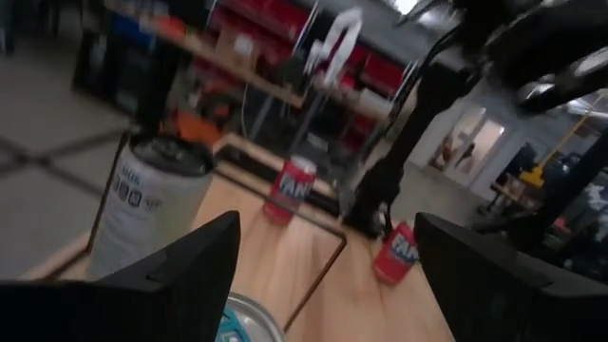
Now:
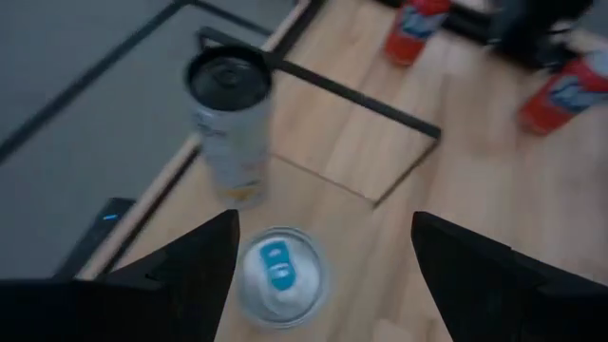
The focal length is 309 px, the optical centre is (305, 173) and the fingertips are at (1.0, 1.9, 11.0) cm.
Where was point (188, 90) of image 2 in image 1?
[129, 150]
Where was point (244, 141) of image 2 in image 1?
[172, 216]
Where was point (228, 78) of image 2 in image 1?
[171, 153]
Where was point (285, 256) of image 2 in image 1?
[235, 324]
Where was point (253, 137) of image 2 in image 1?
[182, 214]
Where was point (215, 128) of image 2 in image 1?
[147, 194]
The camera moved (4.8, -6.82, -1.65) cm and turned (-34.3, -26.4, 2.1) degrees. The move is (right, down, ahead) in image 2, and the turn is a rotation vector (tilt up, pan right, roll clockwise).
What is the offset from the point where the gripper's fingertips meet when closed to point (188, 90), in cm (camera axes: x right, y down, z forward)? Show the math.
Match in image 1: (129, 150)
Lens distortion: small
With the camera's turn undone = (129, 150) rotated by (34.3, 26.4, -2.1) degrees = (266, -49)
Shift in y = -49 - 90 = -139 px
Pixels from centre = -49 - 173 = -222 px
Depth = (focal length · move down - pixels from centre · move ahead) / shift = (309 · (-6.82) - (-222) · (-1.65)) / (-139) = (-2107.38 - 366.3) / (-139) = -2473.68 / (-139) = 17.8 cm
Right of the camera = (x - centre x) · depth / focal length = (188 - 305) · 17.8 / 309 = -6.7 cm
Down from the camera = (y - centre y) · depth / focal length = (90 - 173) · 17.8 / 309 = -4.8 cm
From the fingertips = (right, down, depth) - fingertips = (-6.7, -4.8, 17.8) - (1.0, 1.9, 11.0) = (-7.7, -6.7, 6.8) cm
Would closing now pinch that exact spot? no
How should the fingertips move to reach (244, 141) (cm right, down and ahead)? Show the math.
Match in image 1: (172, 216)
Lens distortion: small
With the camera's turn undone = (172, 216) rotated by (34.3, 26.4, -2.1) degrees = (319, 23)
Shift in y = 23 - 141 = -118 px
Pixels from centre = 23 - 173 = -150 px
Depth = (focal length · move down - pixels from centre · move ahead) / shift = (309 · (-6.82) - (-150) · (-1.65)) / (-118) = (-2107.38 - 247.5) / (-118) = -2354.88 / (-118) = 20.0 cm
Right of the camera = (x - centre x) · depth / focal length = (244 - 305) · 20.0 / 309 = -3.9 cm
Down from the camera = (y - centre y) · depth / focal length = (141 - 173) · 20.0 / 309 = -2.1 cm
From the fingertips = (right, down, depth) - fingertips = (-3.9, -2.1, 20.0) - (1.0, 1.9, 11.0) = (-4.9, -4.0, 9.0) cm
Would closing now pinch that exact spot? no
